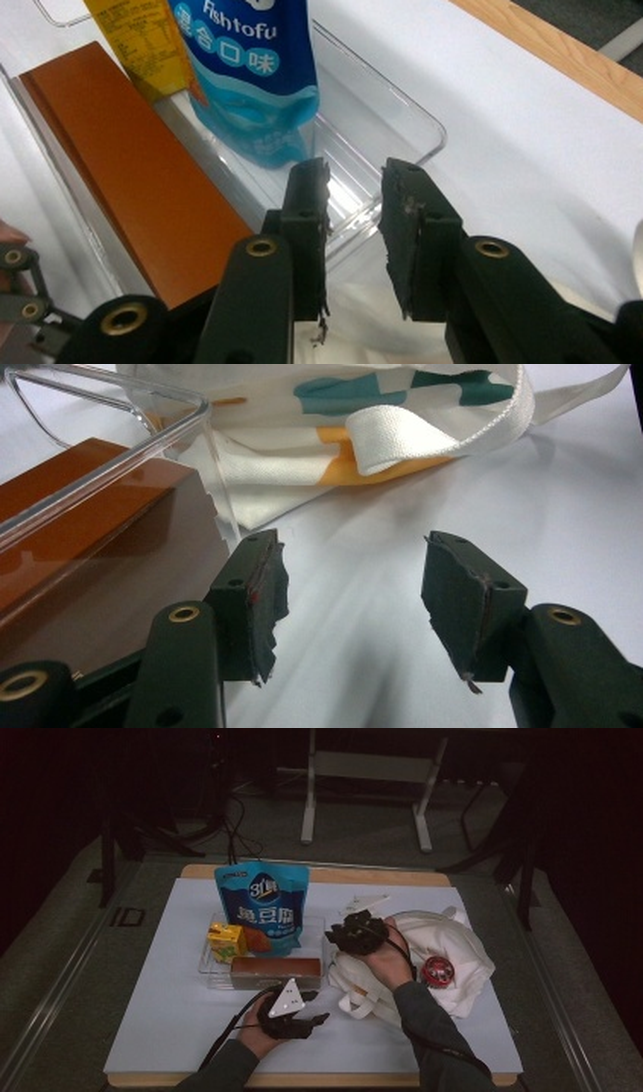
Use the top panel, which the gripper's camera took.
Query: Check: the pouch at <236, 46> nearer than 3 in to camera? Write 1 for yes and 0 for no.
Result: 0
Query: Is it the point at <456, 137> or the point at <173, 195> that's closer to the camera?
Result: point at <173, 195>
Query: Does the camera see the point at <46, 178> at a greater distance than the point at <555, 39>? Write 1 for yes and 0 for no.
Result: 0
